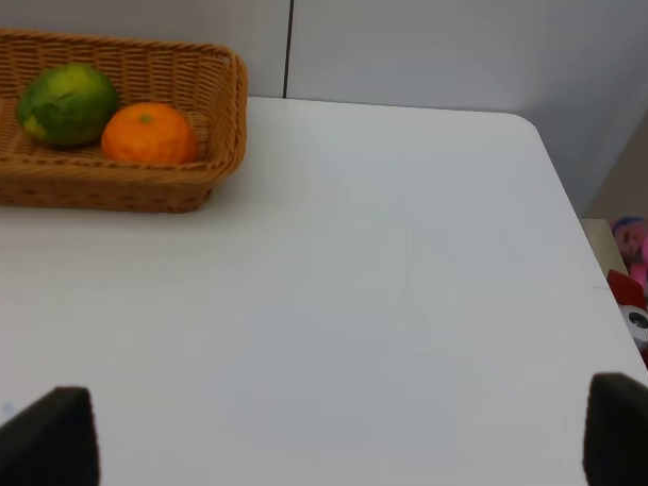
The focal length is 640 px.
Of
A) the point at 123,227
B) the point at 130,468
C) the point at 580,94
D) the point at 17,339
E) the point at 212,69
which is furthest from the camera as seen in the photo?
the point at 580,94

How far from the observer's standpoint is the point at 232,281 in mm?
500

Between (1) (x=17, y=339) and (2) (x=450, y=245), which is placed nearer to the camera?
(1) (x=17, y=339)

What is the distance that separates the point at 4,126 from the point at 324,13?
318mm

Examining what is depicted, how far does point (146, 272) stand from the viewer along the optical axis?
0.496 metres

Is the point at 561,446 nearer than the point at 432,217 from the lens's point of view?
Yes

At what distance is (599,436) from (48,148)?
551 millimetres

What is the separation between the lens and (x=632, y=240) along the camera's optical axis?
26.67 inches

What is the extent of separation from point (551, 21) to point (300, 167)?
29.7cm

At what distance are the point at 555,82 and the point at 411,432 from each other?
0.461m

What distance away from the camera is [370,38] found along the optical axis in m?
0.657

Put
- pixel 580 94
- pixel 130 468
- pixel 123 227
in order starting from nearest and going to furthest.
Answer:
pixel 130 468 < pixel 123 227 < pixel 580 94

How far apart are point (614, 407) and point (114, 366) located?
0.381m

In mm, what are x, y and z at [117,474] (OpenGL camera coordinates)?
(-122, -137, -379)

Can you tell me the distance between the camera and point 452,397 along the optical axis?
446mm

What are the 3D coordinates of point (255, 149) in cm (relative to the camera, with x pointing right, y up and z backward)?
(-6.7, 9.2, -62.9)

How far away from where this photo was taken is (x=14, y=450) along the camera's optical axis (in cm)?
9.3

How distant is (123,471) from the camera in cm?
38.1

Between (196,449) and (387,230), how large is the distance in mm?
258

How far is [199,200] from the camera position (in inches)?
21.03

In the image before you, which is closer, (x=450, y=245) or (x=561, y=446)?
(x=561, y=446)

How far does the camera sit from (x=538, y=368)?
47.3 centimetres

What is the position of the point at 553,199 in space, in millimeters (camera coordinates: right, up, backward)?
(222, 42, -627)
